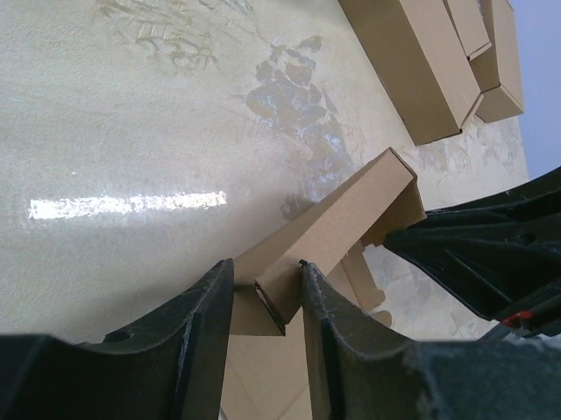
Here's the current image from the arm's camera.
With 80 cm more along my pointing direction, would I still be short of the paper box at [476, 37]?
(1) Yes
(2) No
2
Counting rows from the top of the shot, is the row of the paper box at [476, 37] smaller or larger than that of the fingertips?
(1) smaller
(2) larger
1
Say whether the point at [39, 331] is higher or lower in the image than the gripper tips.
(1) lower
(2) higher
1
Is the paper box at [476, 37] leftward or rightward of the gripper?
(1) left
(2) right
2
